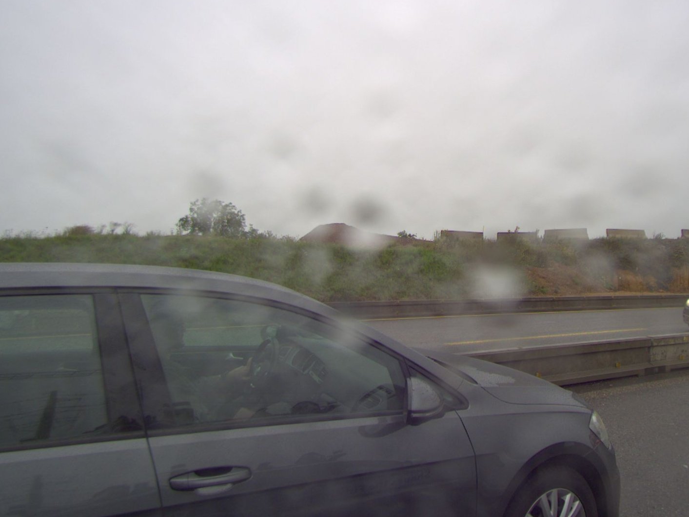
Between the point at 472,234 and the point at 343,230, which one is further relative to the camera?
the point at 343,230

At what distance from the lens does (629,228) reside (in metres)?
36.6

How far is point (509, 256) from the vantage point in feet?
86.1

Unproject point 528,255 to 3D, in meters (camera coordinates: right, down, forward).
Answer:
(10.75, -0.14, 27.20)

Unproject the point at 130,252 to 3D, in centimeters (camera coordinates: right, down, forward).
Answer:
(-797, -20, 1880)

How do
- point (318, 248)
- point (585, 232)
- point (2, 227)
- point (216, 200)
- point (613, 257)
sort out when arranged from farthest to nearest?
point (216, 200)
point (585, 232)
point (613, 257)
point (318, 248)
point (2, 227)

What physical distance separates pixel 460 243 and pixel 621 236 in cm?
1517

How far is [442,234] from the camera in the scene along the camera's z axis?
1107 inches

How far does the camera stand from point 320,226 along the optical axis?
128 ft

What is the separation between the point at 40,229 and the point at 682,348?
2067 centimetres

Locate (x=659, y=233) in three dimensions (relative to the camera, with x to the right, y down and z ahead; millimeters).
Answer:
(24691, -1897, 35674)

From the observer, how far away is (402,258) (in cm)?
2343

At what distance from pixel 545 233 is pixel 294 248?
2020 centimetres

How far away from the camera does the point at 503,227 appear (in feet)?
99.1

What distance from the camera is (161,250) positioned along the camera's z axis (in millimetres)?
19347

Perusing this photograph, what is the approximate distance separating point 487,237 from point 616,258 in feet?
33.9

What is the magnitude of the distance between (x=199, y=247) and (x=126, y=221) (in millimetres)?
16766

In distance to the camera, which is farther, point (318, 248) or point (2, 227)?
point (318, 248)

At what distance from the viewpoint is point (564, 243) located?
32.8 m

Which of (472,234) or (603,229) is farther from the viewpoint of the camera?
(603,229)

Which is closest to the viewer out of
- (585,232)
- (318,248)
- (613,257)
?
(318,248)

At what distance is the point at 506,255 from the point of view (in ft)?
87.6

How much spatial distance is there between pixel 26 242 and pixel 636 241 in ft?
120
